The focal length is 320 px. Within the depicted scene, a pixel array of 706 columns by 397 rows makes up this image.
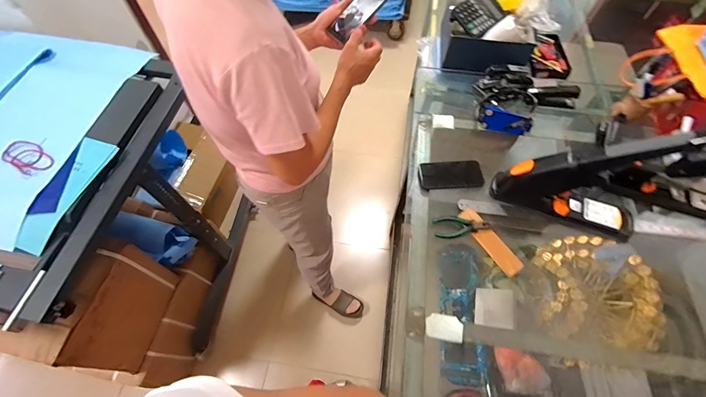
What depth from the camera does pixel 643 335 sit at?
1204 millimetres

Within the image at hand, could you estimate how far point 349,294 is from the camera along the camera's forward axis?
1517 millimetres

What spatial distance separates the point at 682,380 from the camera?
1337mm

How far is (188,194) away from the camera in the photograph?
1557 millimetres

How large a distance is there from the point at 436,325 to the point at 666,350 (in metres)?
1.544

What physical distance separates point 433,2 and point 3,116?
5.275ft

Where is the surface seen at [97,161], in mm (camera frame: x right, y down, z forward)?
(-661, -96, 807)

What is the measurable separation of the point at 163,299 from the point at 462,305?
49.65 inches

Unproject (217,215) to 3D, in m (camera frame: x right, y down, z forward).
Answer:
(-0.747, 0.097, 1.735)

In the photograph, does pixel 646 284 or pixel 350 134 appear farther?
pixel 350 134

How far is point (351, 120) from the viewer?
2.287m

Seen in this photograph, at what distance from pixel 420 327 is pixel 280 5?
2500mm

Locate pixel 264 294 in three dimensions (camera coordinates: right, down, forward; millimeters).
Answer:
(-471, 511, 1669)

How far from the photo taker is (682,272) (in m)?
1.482

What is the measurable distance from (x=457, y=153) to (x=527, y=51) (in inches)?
15.38

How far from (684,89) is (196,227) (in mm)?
1576

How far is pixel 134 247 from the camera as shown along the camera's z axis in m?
1.011

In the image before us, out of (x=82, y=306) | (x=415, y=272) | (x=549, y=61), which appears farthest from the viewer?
(x=549, y=61)

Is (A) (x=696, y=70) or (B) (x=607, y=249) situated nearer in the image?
(A) (x=696, y=70)

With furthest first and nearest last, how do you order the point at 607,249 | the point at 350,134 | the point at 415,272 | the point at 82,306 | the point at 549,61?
the point at 350,134
the point at 607,249
the point at 549,61
the point at 82,306
the point at 415,272

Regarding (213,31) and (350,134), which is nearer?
(213,31)

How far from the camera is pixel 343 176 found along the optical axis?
189.8 centimetres

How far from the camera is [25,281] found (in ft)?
2.329
